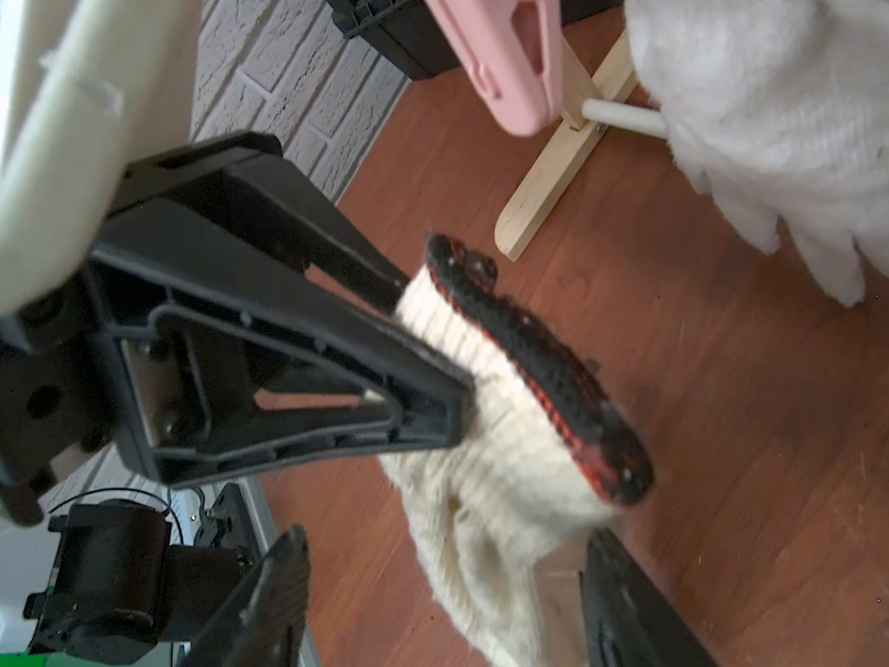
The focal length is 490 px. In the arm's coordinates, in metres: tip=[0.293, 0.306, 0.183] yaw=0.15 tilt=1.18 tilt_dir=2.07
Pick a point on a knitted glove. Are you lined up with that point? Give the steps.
Knitted glove: pixel (488, 493)
Where the gripper would land if it went straight down: (715, 599)
Error right in the picture ≈ 0.003 m
Error up in the picture ≈ 0.012 m
Picture right, in the arm's axes = (cos(yaw), sin(yaw)) = (cos(0.15), sin(0.15)) = (0.989, 0.149)
Picture up, in the arm's axes = (-sin(yaw), cos(yaw)) = (-0.149, 0.989)
Move = error right × picture right + error up × picture up = 0.003 × (0.989, 0.149) + 0.012 × (-0.149, 0.989) = (0.001, 0.012) m
Target = tip + move = (0.293, 0.306) + (0.001, 0.012) = (0.294, 0.318) m
Length of the move = √(0.001² + 0.012²) = 0.012 m
Lined up (within 0.02 m)? 0.012 < 0.02, so yes
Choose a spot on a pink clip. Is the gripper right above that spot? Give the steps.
Pink clip: pixel (493, 8)
Where the gripper would land if it went straight down: (715, 599)
Error right in the picture ≈ 0.041 m, ignoring height (the point only appears left of the landing spot because of the viewpoint)
Error up in the picture ≈ 0.084 m
Picture right, in the arm's axes = (cos(yaw), sin(yaw)) = (cos(0.15), sin(0.15)) = (0.989, 0.149)
Picture up, in the arm's axes = (-sin(yaw), cos(yaw)) = (-0.149, 0.989)
Move = error right × picture right + error up × picture up = 0.041 × (0.989, 0.149) + 0.084 × (-0.149, 0.989) = (0.028, 0.089) m
Target = tip + move = (0.293, 0.306) + (0.028, 0.089) = (0.321, 0.395) m
Length of the move = √(0.028² + 0.089²) = 0.093 m
Lined up (within 0.02 m)? 0.093 ≥ 0.02, so no
